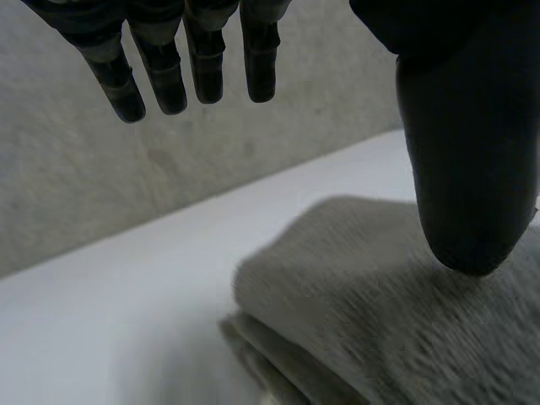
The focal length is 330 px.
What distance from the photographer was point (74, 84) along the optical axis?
0.525m

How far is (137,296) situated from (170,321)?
0.257 ft

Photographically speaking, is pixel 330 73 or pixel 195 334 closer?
pixel 195 334

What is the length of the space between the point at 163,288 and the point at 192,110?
1.248ft

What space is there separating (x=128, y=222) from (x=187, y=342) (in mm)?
387

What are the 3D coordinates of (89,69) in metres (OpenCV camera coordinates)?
(-0.294, -0.220, 0.531)

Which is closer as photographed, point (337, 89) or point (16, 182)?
point (16, 182)

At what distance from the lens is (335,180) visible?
1.928 feet

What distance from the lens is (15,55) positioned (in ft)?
1.582

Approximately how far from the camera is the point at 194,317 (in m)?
0.302

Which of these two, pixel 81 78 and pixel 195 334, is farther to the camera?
pixel 81 78

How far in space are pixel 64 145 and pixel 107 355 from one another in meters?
0.389

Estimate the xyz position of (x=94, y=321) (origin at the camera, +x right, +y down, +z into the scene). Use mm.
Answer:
(-180, 118, 335)

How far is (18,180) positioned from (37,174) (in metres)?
0.027

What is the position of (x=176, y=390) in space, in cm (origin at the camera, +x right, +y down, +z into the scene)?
(-6.6, 12.9, 22.9)

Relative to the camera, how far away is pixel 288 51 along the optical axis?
2.348ft

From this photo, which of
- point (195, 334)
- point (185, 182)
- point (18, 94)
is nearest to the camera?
point (195, 334)

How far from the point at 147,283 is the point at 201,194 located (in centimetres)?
30.1

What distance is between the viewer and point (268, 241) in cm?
41.5

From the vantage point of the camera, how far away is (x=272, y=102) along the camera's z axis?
2.350 feet

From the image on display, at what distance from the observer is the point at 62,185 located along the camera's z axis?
53.8 centimetres

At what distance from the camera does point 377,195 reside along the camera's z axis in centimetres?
47.1

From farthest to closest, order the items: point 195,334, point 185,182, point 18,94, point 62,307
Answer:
point 185,182
point 18,94
point 62,307
point 195,334
